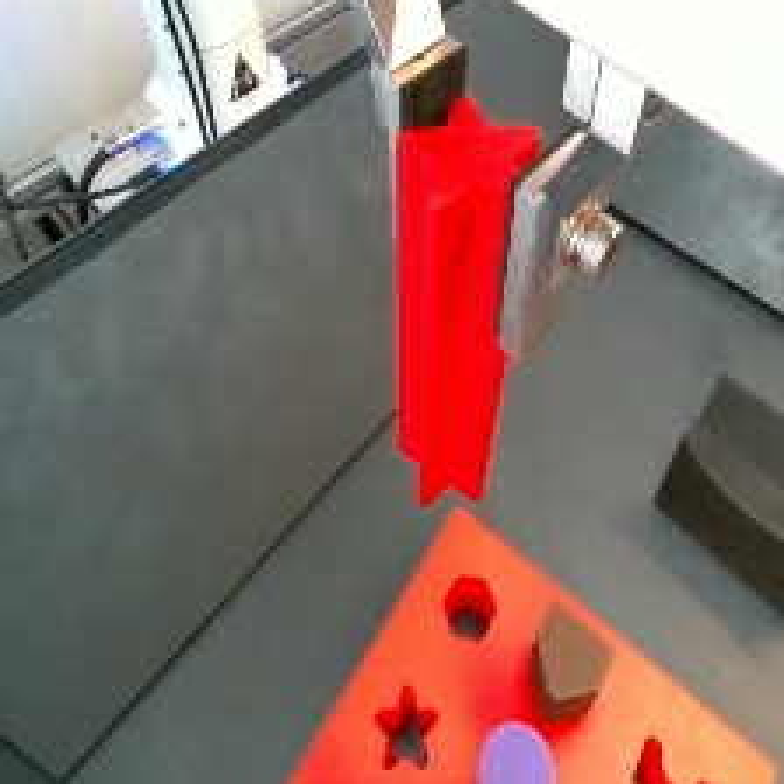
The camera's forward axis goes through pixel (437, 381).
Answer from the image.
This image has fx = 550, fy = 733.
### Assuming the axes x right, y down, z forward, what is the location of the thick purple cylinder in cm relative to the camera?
[3.5, 12.6, 22.9]

